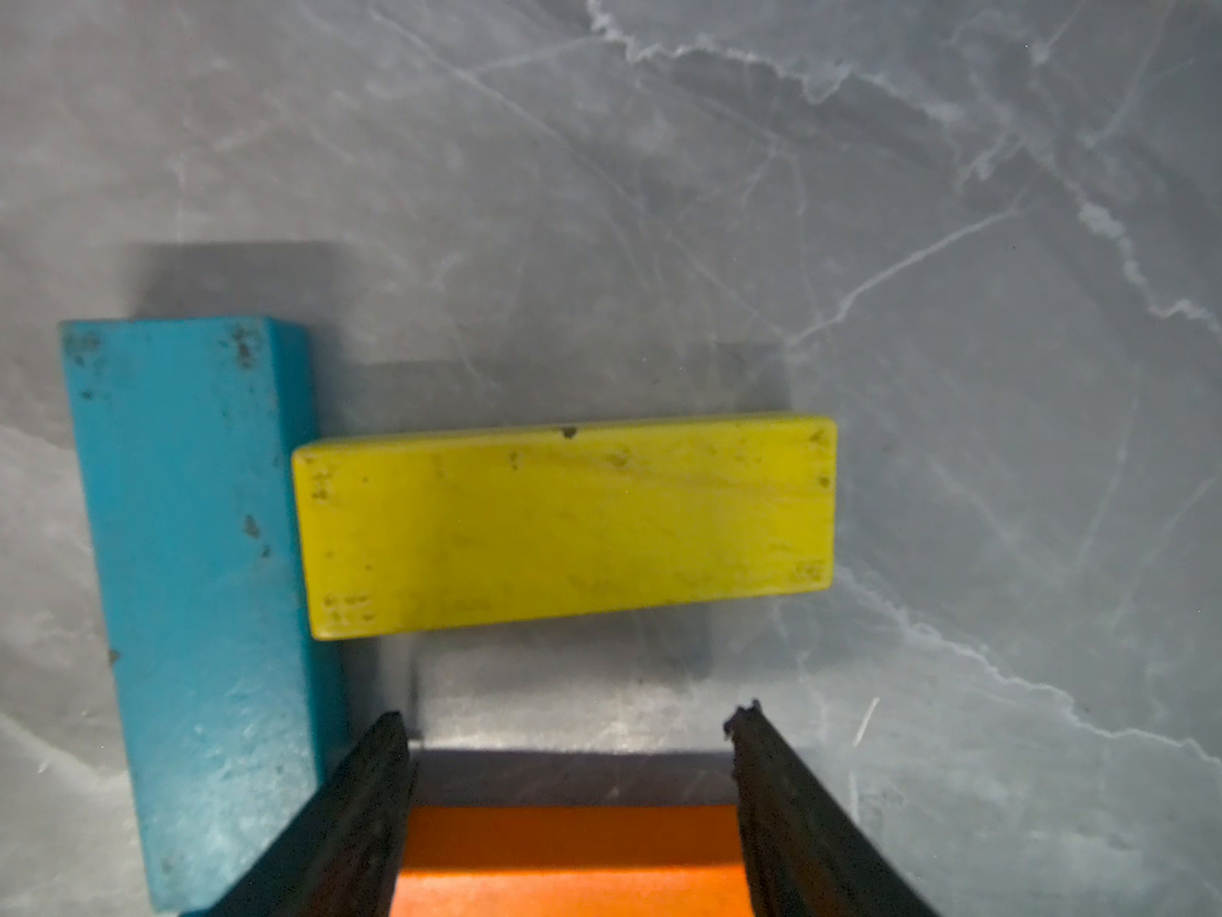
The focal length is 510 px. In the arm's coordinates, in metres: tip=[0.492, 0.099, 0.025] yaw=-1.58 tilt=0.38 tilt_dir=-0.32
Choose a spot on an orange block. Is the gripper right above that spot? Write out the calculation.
Orange block: pixel (570, 864)
Where the gripper would land: (569, 705)
Gap right in the picture ≈ -0.001 m
Gap up in the picture ≈ -0.022 m
Picture right, in the arm's axes = (cos(yaw), sin(yaw)) = (cos(-1.58), sin(-1.58)) = (-0.009, -1.000)
Picture up, in the arm's axes = (-sin(yaw), cos(yaw)) = (1.000, -0.009)
Move = gap right × picture right + gap up × picture up = -0.001 × (-0.009, -1.000) + (-0.022) × (1.000, -0.009) = (-0.022, 0.001) m
Target = tip + move = (0.492, 0.099) + (-0.022, 0.001) = (0.470, 0.100) m
Distance to move = √((-0.022)² + 0.001²) = 0.022 m
Lined up (within 0.02 m)? 0.022 ≥ 0.02, so no
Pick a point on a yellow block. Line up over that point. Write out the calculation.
Yellow block: pixel (567, 524)
Where the gripper would land: (569, 705)
Gap right in the picture ≈ -0.002 m
Gap up in the picture ≈ 0.040 m
Picture right, in the arm's axes = (cos(yaw), sin(yaw)) = (cos(-1.58), sin(-1.58)) = (-0.009, -1.000)
Picture up, in the arm's axes = (-sin(yaw), cos(yaw)) = (1.000, -0.009)
Move = gap right × picture right + gap up × picture up = -0.002 × (-0.009, -1.000) + 0.040 × (1.000, -0.009) = (0.040, 0.002) m
Target = tip + move = (0.492, 0.099) + (0.040, 0.002) = (0.532, 0.101) m
Distance to move = √(0.040² + 0.002²) = 0.040 m
Lined up to begin with (within 0.02 m)? 0.040 ≥ 0.02, so no
